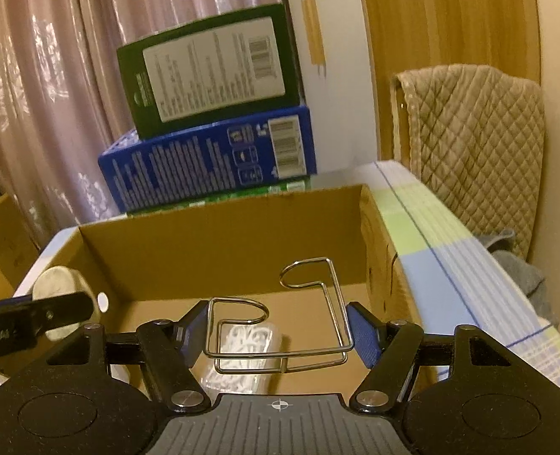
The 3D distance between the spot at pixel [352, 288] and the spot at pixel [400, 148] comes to 0.36 meters.
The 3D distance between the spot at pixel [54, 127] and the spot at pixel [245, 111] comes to 1.42 meters.
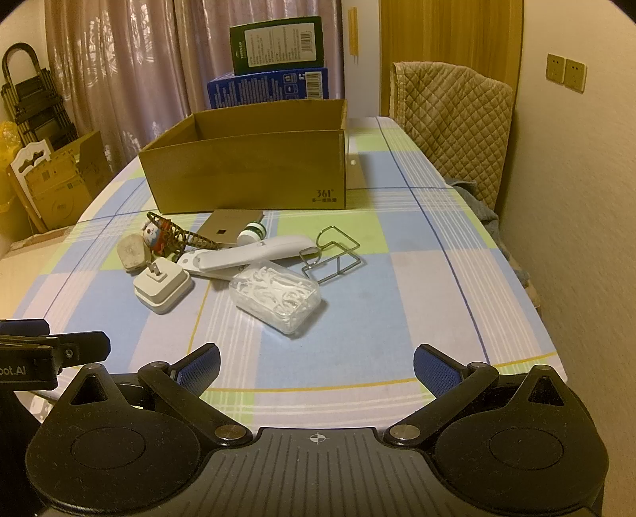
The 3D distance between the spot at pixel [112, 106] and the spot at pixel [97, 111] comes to 0.13 meters.
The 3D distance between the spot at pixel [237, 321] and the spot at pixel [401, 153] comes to 0.51 meters.
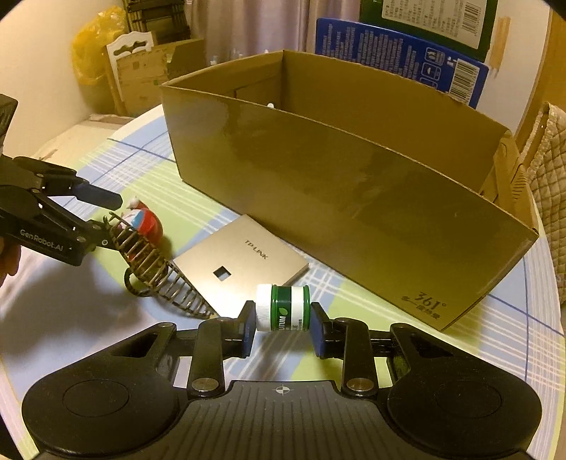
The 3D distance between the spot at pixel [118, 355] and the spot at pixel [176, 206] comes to 0.24 meters.
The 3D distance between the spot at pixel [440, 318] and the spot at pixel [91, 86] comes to 1.88 meters.
